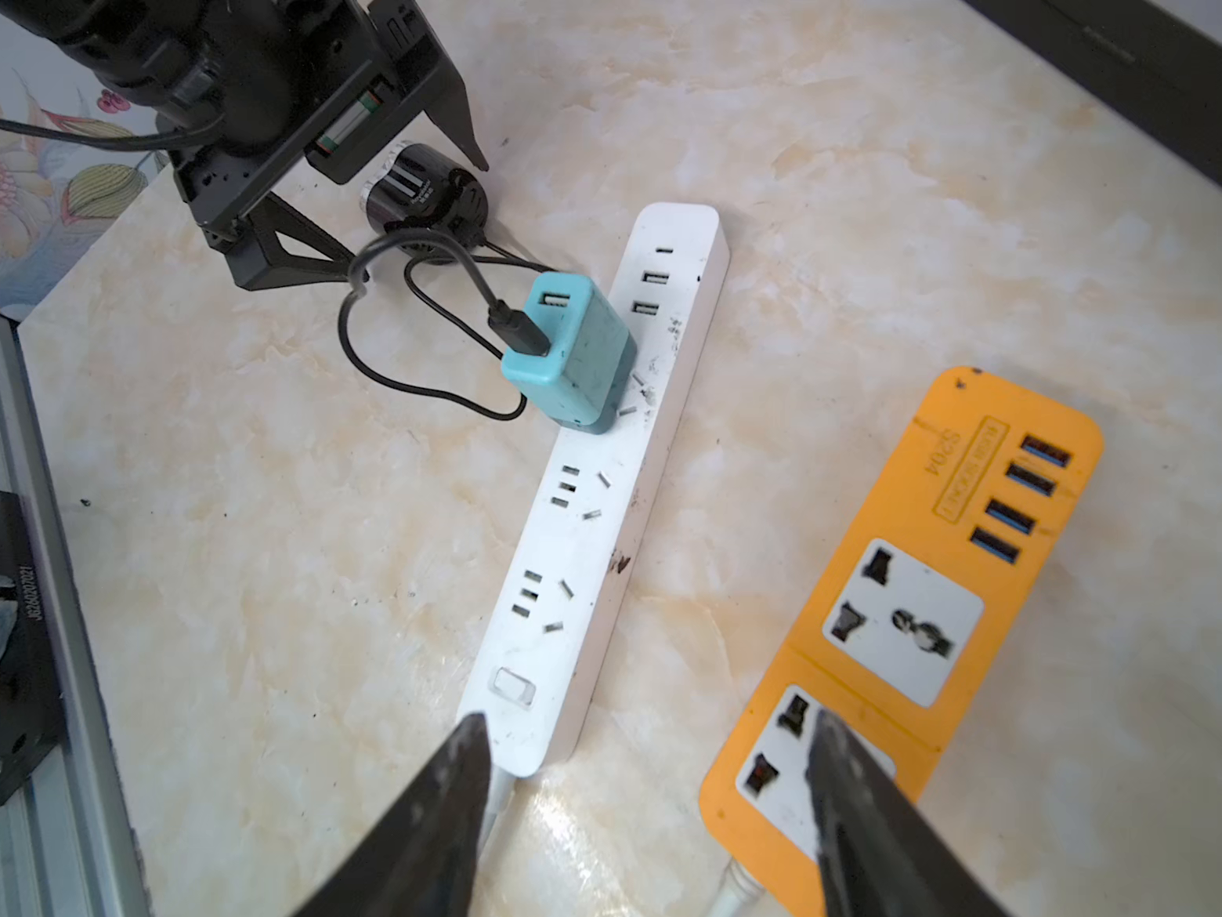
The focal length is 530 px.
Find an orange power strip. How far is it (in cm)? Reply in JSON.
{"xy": [908, 615], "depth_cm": 15.6}
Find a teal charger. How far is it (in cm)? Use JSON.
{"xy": [573, 380], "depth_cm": 17.9}
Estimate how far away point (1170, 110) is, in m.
0.195
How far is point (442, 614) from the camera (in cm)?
24.0
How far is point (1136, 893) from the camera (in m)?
0.146
